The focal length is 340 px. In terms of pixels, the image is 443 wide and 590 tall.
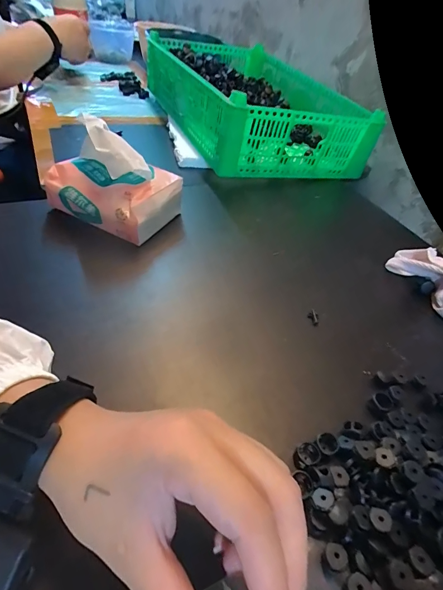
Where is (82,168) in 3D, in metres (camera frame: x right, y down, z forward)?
(-0.162, -0.148, 0.393)

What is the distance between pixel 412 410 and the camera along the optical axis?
27.2 centimetres

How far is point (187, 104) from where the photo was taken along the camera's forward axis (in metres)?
0.594

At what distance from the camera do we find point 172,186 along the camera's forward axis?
406mm

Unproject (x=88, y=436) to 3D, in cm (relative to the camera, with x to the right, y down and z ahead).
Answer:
(-6.6, 7.0, 16.5)

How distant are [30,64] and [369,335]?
2.641ft

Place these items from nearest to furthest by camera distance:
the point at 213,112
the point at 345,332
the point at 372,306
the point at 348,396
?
the point at 348,396, the point at 345,332, the point at 372,306, the point at 213,112

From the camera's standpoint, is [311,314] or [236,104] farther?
[236,104]

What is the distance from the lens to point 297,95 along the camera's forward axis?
0.722 m

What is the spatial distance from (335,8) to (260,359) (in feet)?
2.399

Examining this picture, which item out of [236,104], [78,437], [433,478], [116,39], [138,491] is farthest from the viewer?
[116,39]

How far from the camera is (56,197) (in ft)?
1.290

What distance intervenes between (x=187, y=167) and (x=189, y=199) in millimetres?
85

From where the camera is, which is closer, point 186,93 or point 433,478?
point 433,478

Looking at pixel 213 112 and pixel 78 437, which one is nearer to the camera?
pixel 78 437

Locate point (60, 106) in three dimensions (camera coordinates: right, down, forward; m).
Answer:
(-0.336, -0.395, 0.701)

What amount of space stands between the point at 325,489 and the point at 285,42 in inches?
38.40

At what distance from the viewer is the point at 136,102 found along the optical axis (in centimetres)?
76.9

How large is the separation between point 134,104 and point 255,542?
85.1 centimetres

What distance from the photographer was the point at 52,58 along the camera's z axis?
685 millimetres

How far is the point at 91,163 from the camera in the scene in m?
0.391

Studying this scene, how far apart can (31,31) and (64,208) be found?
1.542ft

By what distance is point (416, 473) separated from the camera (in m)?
0.214
